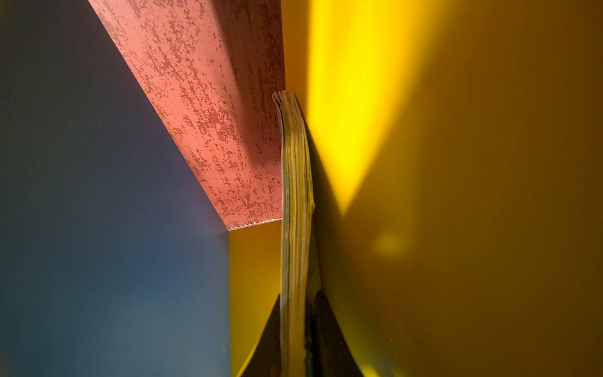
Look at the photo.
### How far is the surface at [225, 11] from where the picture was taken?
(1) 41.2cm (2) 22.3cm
(2)

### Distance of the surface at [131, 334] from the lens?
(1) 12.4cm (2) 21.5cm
(1)

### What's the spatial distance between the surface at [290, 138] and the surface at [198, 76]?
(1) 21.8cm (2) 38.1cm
(1)

